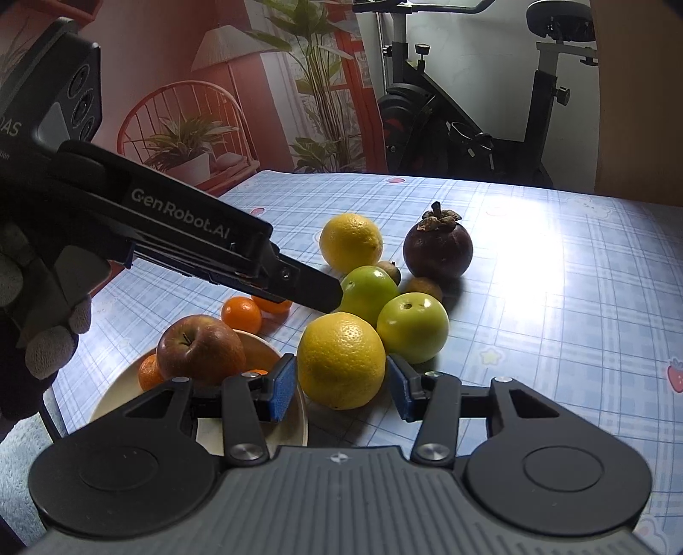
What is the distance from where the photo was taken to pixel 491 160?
82.2 centimetres

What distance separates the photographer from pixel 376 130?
1.098 meters

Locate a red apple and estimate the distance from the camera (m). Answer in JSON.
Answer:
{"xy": [199, 349], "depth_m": 0.185}

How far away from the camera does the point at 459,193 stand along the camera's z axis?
0.391m

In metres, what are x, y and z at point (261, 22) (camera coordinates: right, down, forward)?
(-0.238, -0.802, 0.718)

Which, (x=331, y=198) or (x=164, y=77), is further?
(x=164, y=77)

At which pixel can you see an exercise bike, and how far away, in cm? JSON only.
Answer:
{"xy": [455, 109], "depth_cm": 89.4}

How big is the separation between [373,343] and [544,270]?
0.603ft

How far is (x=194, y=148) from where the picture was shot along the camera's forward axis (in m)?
0.818

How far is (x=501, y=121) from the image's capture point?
1.030 metres

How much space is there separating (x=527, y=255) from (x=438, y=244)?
0.106 meters

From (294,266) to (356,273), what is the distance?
10.0 centimetres

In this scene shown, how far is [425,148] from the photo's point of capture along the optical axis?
1.096 metres

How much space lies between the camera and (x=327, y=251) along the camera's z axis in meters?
0.289

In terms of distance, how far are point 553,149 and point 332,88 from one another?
0.849 meters

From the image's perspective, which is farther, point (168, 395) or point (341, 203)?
point (341, 203)

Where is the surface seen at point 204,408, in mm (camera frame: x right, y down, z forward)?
(-41, 38, 86)

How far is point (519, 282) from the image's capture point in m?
0.241

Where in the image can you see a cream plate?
[111, 406]

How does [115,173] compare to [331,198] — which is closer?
[115,173]
